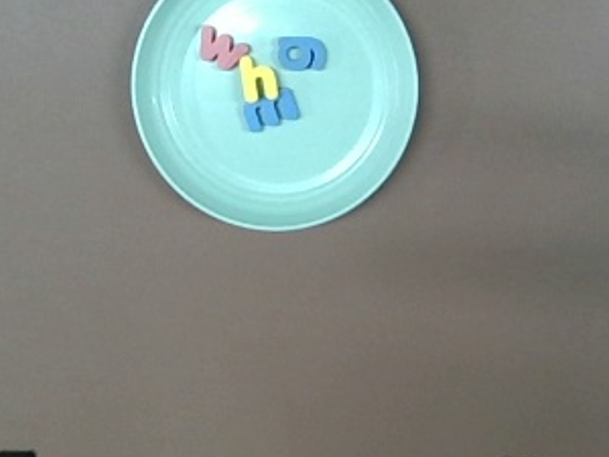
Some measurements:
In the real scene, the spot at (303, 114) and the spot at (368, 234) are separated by four inches, point to point.
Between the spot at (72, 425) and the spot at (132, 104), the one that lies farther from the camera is the spot at (72, 425).
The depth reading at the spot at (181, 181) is twenty-two inches.
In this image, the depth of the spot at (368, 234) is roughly twenty-three inches.
